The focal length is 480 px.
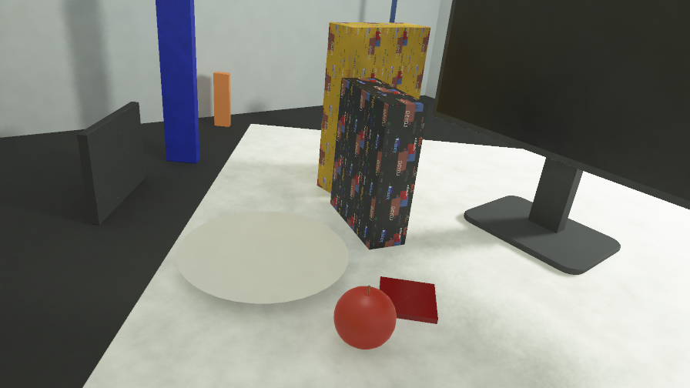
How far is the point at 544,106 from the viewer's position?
0.770 metres

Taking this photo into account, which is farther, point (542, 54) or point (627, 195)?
point (627, 195)

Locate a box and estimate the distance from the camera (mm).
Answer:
(376, 159), 671 mm

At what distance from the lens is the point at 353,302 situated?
50.9 cm

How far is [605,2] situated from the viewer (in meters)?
0.670

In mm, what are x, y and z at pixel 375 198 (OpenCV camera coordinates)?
(44, 6, 686)

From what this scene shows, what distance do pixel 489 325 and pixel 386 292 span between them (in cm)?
13.2

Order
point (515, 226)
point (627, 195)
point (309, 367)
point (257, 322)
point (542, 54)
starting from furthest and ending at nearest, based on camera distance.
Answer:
point (627, 195), point (515, 226), point (542, 54), point (257, 322), point (309, 367)

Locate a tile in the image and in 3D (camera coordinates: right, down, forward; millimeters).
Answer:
(411,299), at (85, 134, 610)

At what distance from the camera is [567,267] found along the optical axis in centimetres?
71.2

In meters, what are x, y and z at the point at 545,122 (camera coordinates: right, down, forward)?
(0.324, -0.116, 0.773)

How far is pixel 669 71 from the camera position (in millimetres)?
627

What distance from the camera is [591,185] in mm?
1053

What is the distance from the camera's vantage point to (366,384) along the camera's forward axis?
0.487 metres

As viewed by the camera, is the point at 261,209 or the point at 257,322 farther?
the point at 261,209

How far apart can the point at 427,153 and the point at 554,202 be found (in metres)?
0.393

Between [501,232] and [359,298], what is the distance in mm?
374

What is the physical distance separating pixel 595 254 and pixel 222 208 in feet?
1.987

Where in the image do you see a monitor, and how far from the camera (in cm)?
(572,108), 73.5 cm

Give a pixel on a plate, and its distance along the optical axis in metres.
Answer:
(262, 257), 0.670 metres

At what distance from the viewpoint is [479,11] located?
0.826m
